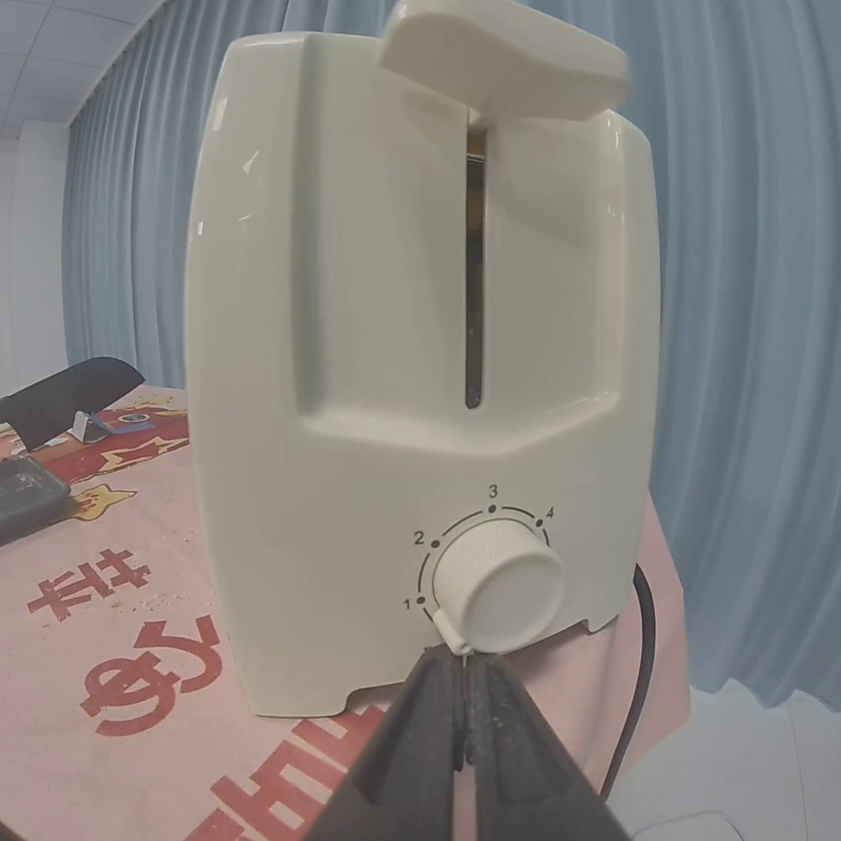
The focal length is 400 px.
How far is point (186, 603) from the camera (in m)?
0.125
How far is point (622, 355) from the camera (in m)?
0.099
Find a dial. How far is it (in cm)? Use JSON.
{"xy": [495, 587], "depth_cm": 8.1}
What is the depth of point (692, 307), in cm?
66.0
